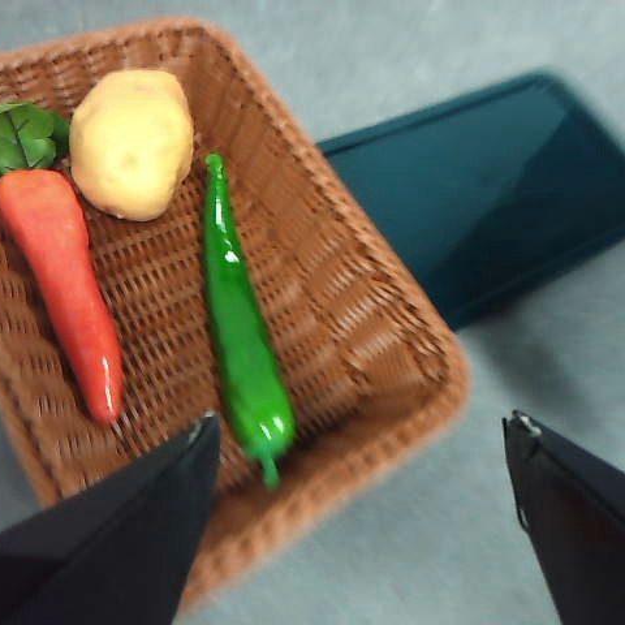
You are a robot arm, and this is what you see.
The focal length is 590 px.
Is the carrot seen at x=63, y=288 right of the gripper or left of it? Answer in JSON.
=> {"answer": "left"}
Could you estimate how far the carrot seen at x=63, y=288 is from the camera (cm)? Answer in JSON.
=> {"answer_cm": 29.4}
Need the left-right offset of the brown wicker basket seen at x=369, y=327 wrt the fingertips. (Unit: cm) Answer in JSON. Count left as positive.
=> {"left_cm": -0.2}
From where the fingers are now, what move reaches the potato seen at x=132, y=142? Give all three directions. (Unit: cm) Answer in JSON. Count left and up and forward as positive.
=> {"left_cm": 12.2, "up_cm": 4.7, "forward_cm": 20.8}
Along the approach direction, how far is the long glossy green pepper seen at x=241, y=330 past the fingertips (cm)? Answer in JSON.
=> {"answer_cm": 16.9}
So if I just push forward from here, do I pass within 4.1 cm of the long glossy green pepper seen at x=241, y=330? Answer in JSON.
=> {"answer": false}
